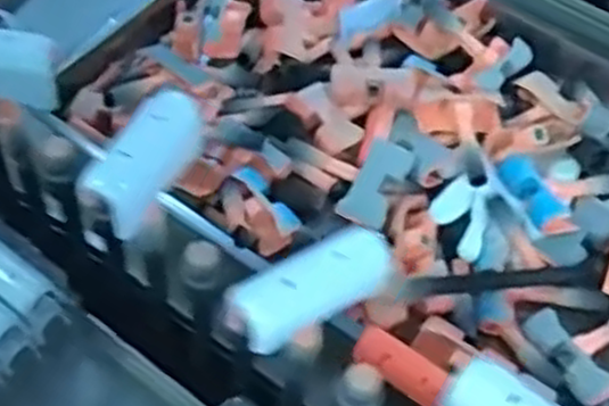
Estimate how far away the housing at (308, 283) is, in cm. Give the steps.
Edges: (230, 331), (387, 241)
Real span ≈ 8.5 cm
Apparent span = √((387 − 230)² + (331 − 241)²) = 181 px
Focal length ≈ 850 px
Depth = focal length × real span ÷ apparent span = 850 × 8.5 ÷ 181 = 39.9 cm
